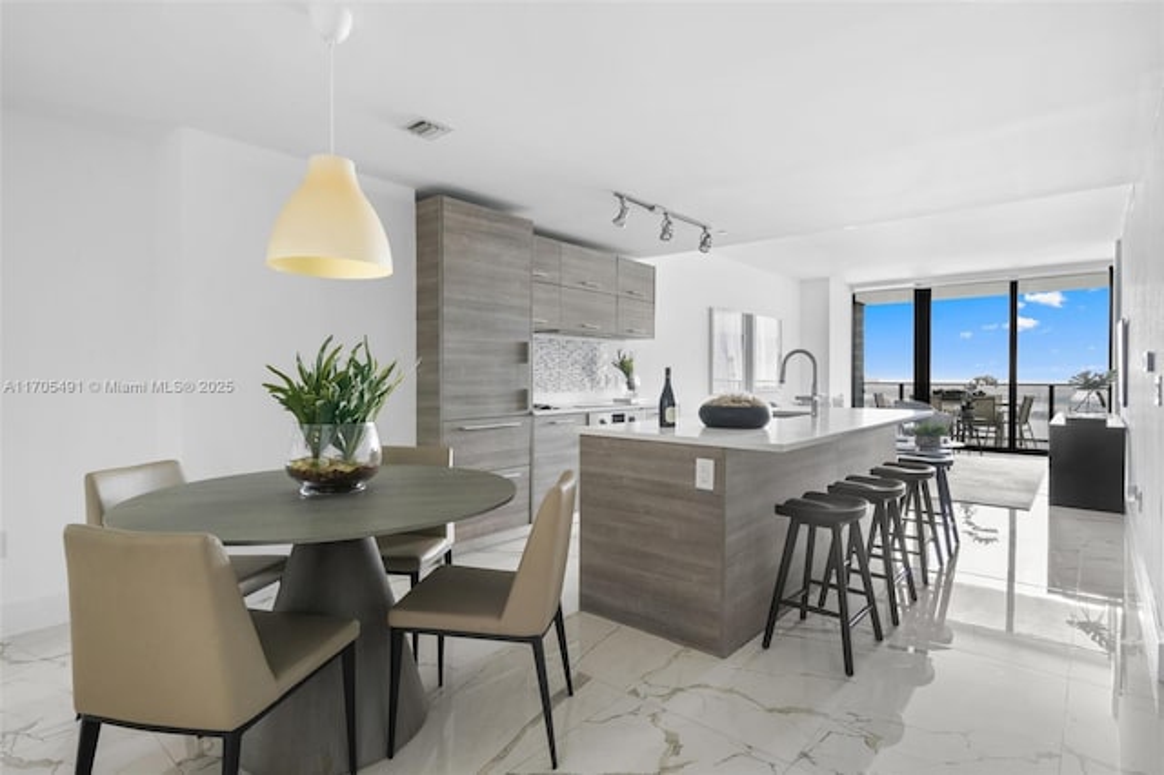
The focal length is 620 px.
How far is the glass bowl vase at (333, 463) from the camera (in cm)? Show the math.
Endpoints: (286, 462), (381, 462)
Physical size ≈ 29.6 cm
Size in the image = 381 - 286 = 95 px
Distance from the camera = focal length * physical size / size in the image = 620 * 29.6 / 95 = 193.2 cm
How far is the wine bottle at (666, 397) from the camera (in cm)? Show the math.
Endpoints: (667, 366), (666, 428)
Physical size ≈ 28.8 cm
Size in the image = sqrt((667 - 666)^2 + (428 - 366)^2) = 62 px
Distance from the camera = focal length * physical size / size in the image = 620 * 28.8 / 62 = 288.0 cm
